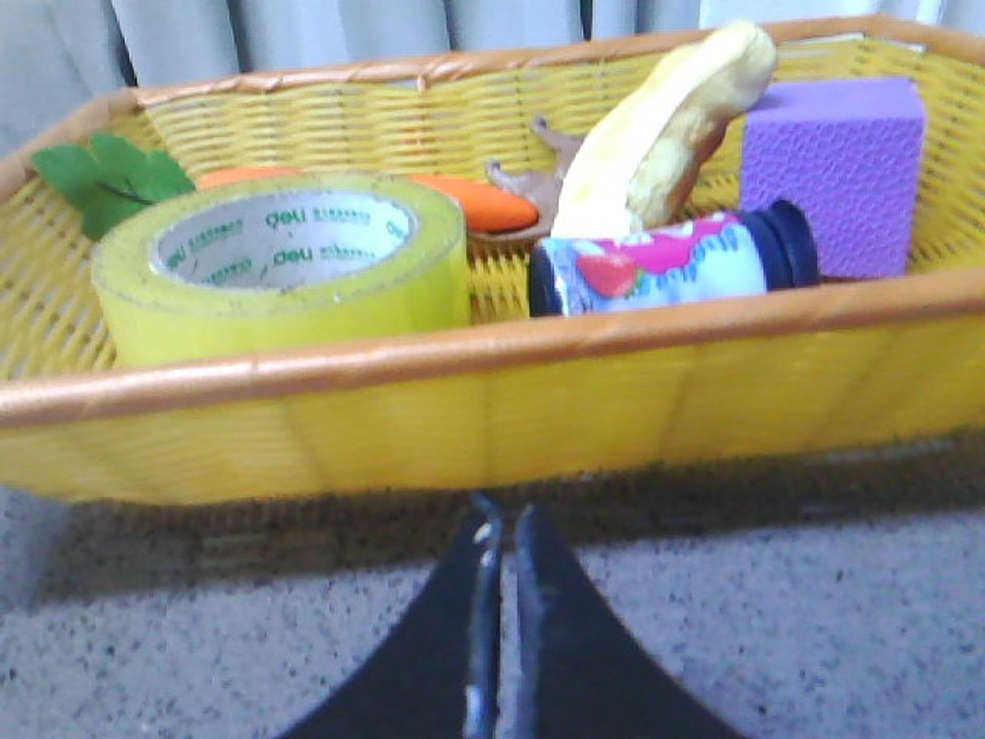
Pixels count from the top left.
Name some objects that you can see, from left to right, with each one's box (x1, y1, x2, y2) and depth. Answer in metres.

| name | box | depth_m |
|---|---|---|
| yellow basket | [0, 15, 985, 503] | 0.164 |
| yellow tape roll | [92, 174, 469, 366] | 0.280 |
| orange carrot | [197, 165, 302, 189] | 0.318 |
| orange carrot | [409, 174, 539, 232] | 0.329 |
| blue bottle | [528, 200, 820, 317] | 0.219 |
| purple cube | [740, 77, 927, 279] | 0.269 |

